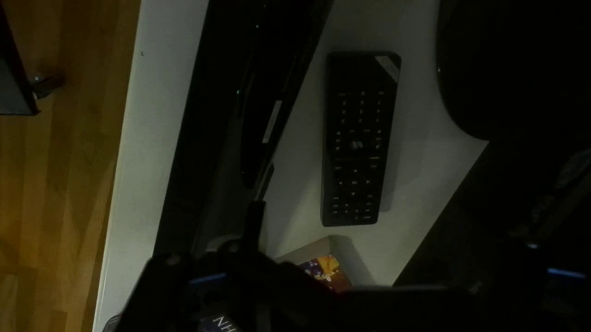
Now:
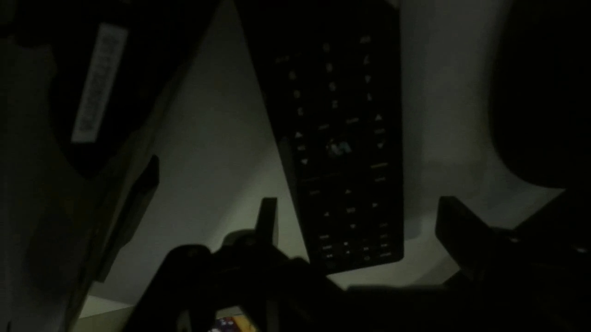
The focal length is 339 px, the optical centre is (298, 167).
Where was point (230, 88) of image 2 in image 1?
[300, 112]
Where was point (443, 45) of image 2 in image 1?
[405, 69]
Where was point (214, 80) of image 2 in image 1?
[292, 110]
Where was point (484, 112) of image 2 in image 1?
[440, 99]
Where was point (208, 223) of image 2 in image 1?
[295, 194]
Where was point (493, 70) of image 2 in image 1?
[437, 76]
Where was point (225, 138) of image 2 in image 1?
[300, 139]
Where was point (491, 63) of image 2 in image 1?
[434, 73]
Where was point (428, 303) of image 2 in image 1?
on the gripper
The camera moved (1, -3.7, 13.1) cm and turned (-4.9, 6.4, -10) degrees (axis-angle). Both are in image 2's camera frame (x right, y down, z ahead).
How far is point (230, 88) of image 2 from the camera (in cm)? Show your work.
Match in image 1: (300, 112)
Lens distortion: small
With the camera's turn undone = (300, 112) rotated by (4.9, -6.4, 10) degrees = (274, 79)
Parallax in x = 274 − 230 = 44 px
Pixels from centre = 274 − 298 = -24 px
Depth = (focal length × move right − pixels from centre × move ahead) ÷ parallax = (339 × 1 − (-24) × 13.1) ÷ 44 = (339 − (-314.4)) ÷ 44 = 653.4 ÷ 44 = 14.8 cm
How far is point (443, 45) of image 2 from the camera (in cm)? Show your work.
Match in image 1: (405, 69)
Lens distortion: small
With the camera's turn undone = (405, 69) rotated by (4.9, -6.4, 10) degrees = (385, 57)
Parallax in x = 385 − 443 = -58 px
Pixels from centre = 385 − 298 = 87 px
Depth = (focal length × move right − pixels from centre × move ahead) ÷ parallax = (339 × 1 − 87 × 13.1) ÷ (-58) = (339 − 1139.7) ÷ (-58) = -800.7 ÷ (-58) = 13.8 cm
